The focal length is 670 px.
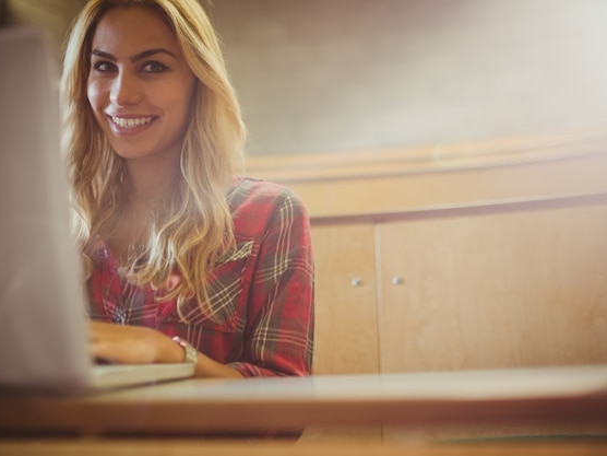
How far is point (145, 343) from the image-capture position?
1.64ft

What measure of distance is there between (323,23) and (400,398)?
62.7 inches

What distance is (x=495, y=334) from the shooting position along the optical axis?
46.5 inches

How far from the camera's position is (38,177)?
0.99 feet

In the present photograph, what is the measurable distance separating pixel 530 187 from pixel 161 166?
86 cm

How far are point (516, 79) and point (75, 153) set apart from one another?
1.06 meters

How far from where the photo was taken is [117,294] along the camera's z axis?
83 centimetres

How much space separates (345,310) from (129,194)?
48 centimetres

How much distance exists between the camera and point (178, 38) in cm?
91

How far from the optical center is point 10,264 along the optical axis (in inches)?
12.0

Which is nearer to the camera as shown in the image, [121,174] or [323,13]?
[121,174]

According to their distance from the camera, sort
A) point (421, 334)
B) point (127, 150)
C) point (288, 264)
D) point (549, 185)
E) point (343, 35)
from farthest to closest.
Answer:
point (343, 35)
point (549, 185)
point (421, 334)
point (127, 150)
point (288, 264)

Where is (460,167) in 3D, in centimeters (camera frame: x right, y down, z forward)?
(36, -14, 153)

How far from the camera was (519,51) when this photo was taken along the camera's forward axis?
63.1 inches

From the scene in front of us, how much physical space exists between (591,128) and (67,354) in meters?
1.39

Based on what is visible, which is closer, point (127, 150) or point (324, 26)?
point (127, 150)

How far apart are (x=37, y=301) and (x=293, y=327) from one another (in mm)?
459

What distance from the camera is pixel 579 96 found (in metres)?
1.52

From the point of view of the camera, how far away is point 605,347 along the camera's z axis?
113 centimetres

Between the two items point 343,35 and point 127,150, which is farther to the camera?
point 343,35

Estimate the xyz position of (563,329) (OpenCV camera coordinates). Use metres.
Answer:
(0.45, 0.17, 1.15)

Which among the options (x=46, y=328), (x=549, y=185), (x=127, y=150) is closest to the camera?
(x=46, y=328)

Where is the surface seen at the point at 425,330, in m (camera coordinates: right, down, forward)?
(0.22, 0.19, 1.22)
